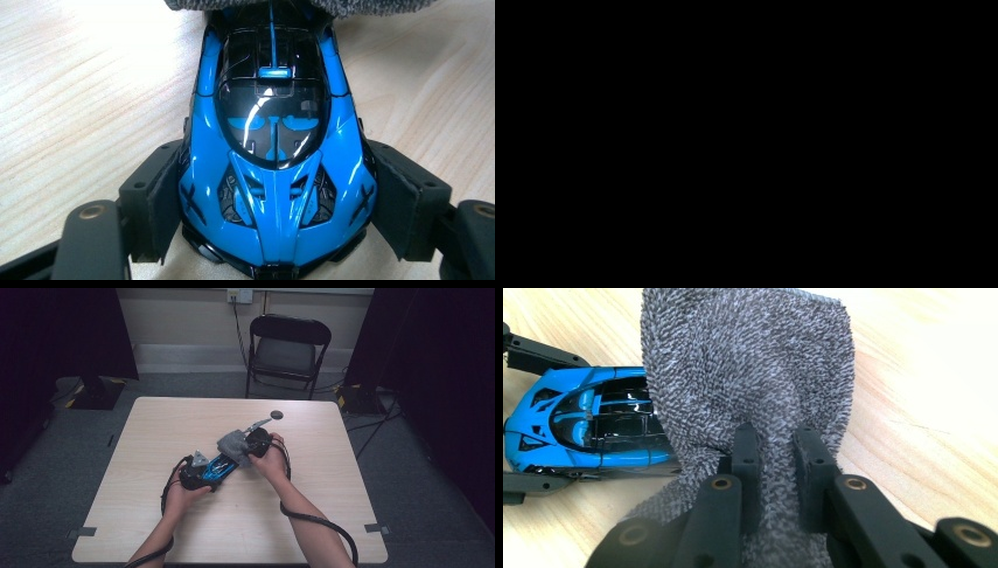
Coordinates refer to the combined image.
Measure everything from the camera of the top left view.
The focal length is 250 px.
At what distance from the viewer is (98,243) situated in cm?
4.9

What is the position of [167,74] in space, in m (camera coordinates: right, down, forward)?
(-0.044, -0.036, 0.138)

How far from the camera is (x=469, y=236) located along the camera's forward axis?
4.9cm

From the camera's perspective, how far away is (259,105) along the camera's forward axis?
0.271 ft

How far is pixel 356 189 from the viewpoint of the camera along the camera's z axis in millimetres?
73

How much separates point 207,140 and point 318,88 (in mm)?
40

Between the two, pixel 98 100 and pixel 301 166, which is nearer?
pixel 301 166

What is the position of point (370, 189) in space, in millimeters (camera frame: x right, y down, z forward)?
(36, 14, 74)

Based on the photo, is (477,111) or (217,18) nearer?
(217,18)

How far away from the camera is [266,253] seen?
6.8 cm

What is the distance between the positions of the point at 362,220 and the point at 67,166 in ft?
0.39

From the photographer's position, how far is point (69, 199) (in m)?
0.10

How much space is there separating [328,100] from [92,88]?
0.12 meters

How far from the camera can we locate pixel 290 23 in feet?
0.31

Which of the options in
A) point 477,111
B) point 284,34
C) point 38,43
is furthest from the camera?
point 38,43

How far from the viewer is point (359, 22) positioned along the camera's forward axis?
0.526 feet

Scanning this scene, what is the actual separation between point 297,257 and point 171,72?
0.369 ft
